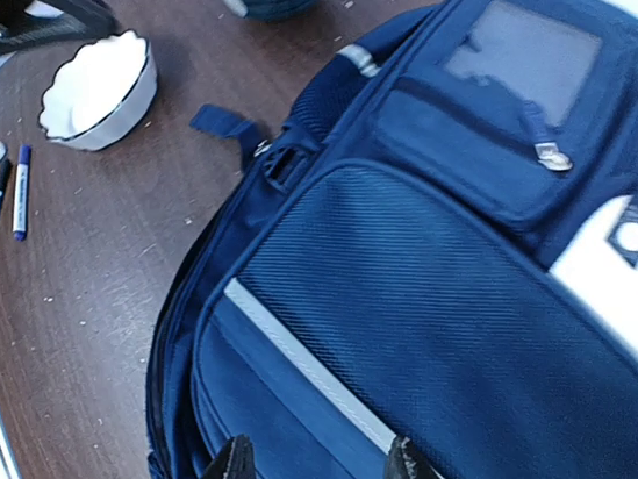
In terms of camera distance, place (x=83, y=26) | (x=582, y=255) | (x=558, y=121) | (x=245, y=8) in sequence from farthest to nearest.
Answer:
(x=245, y=8) > (x=558, y=121) > (x=582, y=255) > (x=83, y=26)

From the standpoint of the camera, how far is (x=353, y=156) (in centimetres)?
21.3

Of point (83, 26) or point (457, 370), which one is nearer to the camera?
point (83, 26)

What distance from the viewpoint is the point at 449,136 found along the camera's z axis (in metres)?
0.20

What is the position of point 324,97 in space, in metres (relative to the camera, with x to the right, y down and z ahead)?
(0.004, -0.100, 0.264)

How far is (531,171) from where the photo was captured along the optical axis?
0.583 feet

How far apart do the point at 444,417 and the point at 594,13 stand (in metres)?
0.27

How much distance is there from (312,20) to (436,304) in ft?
1.05

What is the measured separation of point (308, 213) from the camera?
0.20m

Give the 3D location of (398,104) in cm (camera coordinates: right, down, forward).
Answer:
(4.5, -7.7, 21.2)

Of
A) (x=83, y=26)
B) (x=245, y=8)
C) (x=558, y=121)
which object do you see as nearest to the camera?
(x=83, y=26)

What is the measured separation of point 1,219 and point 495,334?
19.25 inches

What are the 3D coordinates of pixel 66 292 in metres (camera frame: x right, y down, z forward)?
(-0.230, 0.048, 0.307)

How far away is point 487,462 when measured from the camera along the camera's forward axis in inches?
5.70

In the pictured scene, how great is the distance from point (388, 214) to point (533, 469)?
0.459 feet

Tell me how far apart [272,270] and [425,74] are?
0.14 meters

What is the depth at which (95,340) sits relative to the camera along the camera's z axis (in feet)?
0.94

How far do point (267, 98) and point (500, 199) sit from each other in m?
0.23

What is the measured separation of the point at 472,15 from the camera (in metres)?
0.22

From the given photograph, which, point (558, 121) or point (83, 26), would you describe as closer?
point (83, 26)

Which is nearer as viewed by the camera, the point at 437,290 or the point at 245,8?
the point at 437,290

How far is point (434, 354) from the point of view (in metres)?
0.17

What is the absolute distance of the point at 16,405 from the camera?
0.28 m
